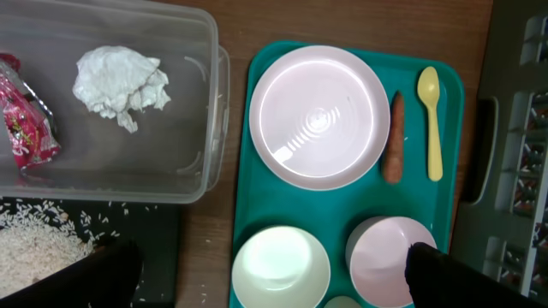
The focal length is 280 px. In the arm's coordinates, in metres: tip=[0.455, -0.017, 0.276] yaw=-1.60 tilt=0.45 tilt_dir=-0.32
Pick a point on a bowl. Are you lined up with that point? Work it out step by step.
Bowl: pixel (280, 266)
Where the gripper would land: (244, 175)
Offset right in the image ≈ 0.050 m
Offset up in the image ≈ -0.123 m
Image right, in the arm's axes = (cos(yaw), sin(yaw)) = (cos(-1.60), sin(-1.60)) = (-0.029, -1.000)
Image up, in the arm's axes = (-sin(yaw), cos(yaw)) = (1.000, -0.029)
Move = offset right × image right + offset up × image up = 0.050 × (-0.029, -1.000) + (-0.123) × (1.000, -0.029) = (-0.124, -0.046) m
Goal = tip + move = (0.455, -0.017) + (-0.124, -0.046) = (0.331, -0.063) m
Length of the move = √((-0.124)² + (-0.046)²) = 0.132 m
Lined up (within 0.02 m)? 0.132 ≥ 0.02, so no
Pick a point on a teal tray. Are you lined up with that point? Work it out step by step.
Teal tray: pixel (328, 213)
Where the gripper would land: (244, 175)
Offset right in the image ≈ 0.117 m
Offset up in the image ≈ -0.053 m
Image right, in the arm's axes = (cos(yaw), sin(yaw)) = (cos(-1.60), sin(-1.60)) = (-0.029, -1.000)
Image up, in the arm's axes = (-sin(yaw), cos(yaw)) = (1.000, -0.029)
Move = offset right × image right + offset up × image up = 0.117 × (-0.029, -1.000) + (-0.053) × (1.000, -0.029) = (-0.056, -0.115) m
Goal = tip + move = (0.455, -0.017) + (-0.056, -0.115) = (0.399, -0.132) m
Length of the move = √((-0.056)² + (-0.115)²) = 0.128 m
Lined up (within 0.02 m)? 0.128 ≥ 0.02, so no
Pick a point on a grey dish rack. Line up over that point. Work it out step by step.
Grey dish rack: pixel (499, 244)
Where the gripper would land: (244, 175)
Offset right in the image ≈ 0.316 m
Offset up in the image ≈ -0.080 m
Image right, in the arm's axes = (cos(yaw), sin(yaw)) = (cos(-1.60), sin(-1.60)) = (-0.029, -1.000)
Image up, in the arm's axes = (-sin(yaw), cos(yaw)) = (1.000, -0.029)
Move = offset right × image right + offset up × image up = 0.316 × (-0.029, -1.000) + (-0.080) × (1.000, -0.029) = (-0.089, -0.314) m
Goal = tip + move = (0.455, -0.017) + (-0.089, -0.314) = (0.366, -0.331) m
Length of the move = √((-0.089)² + (-0.314)²) = 0.326 m
Lined up already (within 0.02 m)? 0.326 ≥ 0.02, so no
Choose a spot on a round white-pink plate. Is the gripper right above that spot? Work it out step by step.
Round white-pink plate: pixel (320, 108)
Where the gripper would land: (244, 175)
Offset right in the image ≈ 0.100 m
Offset up in the image ≈ 0.092 m
Image right, in the arm's axes = (cos(yaw), sin(yaw)) = (cos(-1.60), sin(-1.60)) = (-0.029, -1.000)
Image up, in the arm's axes = (-sin(yaw), cos(yaw)) = (1.000, -0.029)
Move = offset right × image right + offset up × image up = 0.100 × (-0.029, -1.000) + 0.092 × (1.000, -0.029) = (0.089, -0.103) m
Goal = tip + move = (0.455, -0.017) + (0.089, -0.103) = (0.544, -0.120) m
Length of the move = √(0.089² + (-0.103)²) = 0.136 m
Lined up (within 0.02 m)? 0.136 ≥ 0.02, so no
